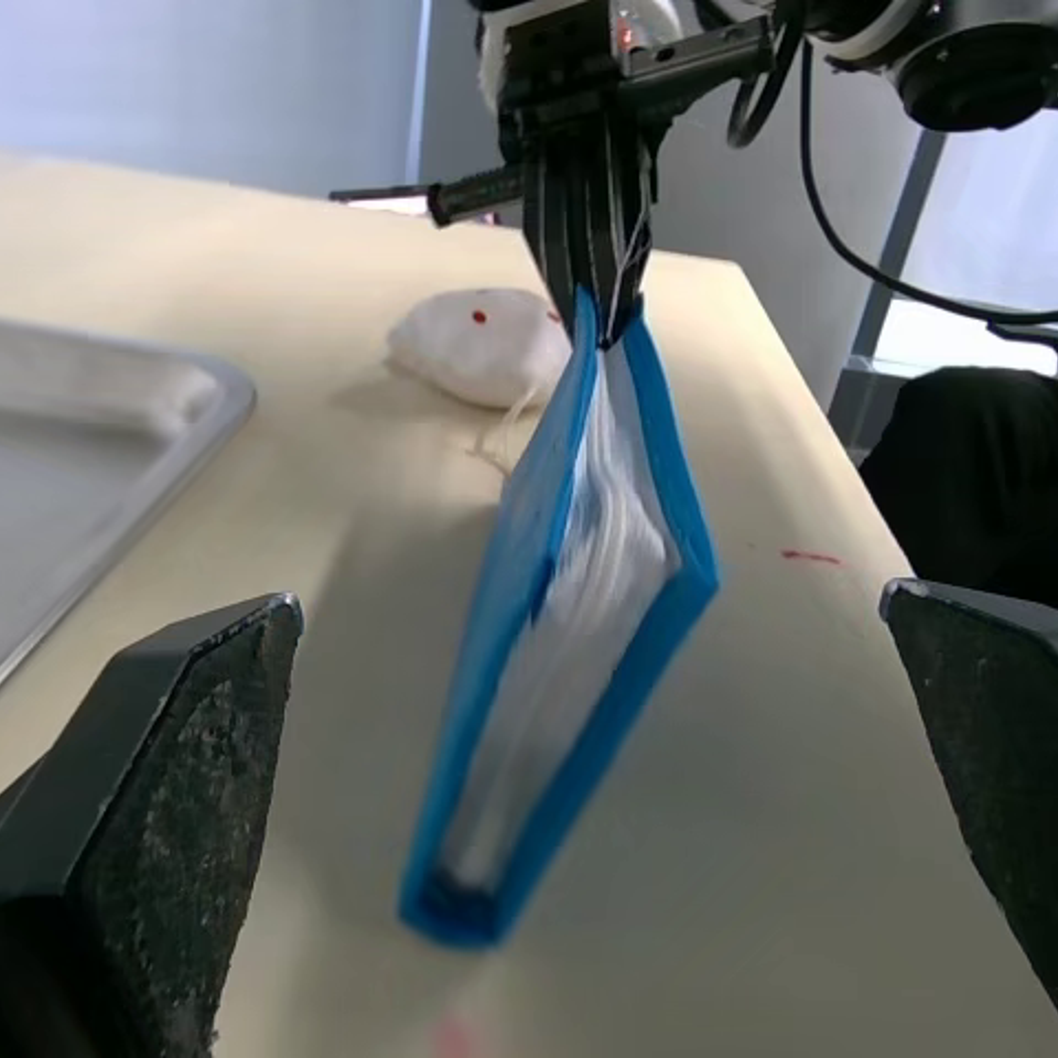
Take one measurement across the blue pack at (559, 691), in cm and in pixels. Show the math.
Actual span ≈ 12.1 cm
Endpoints: (475, 946), (665, 375)
Span in the image = √((665 − 475)² + (946 − 375)²) = 602 px
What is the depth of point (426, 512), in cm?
28.7
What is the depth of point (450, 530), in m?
0.278
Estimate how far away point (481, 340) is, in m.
0.356
